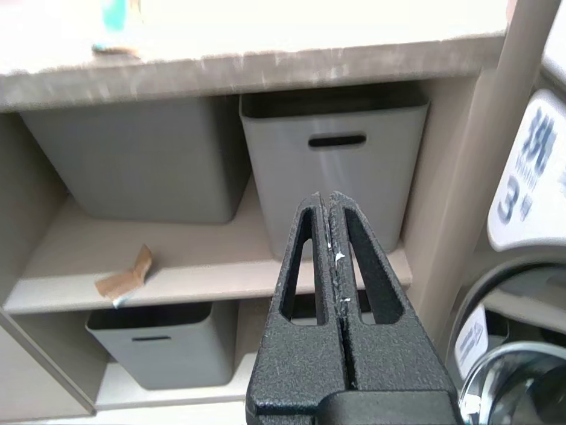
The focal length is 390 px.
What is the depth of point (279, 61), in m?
0.36
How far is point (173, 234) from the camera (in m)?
0.79
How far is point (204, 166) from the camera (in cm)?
68.7
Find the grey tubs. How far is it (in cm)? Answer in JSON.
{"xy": [337, 166], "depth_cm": 55.7}
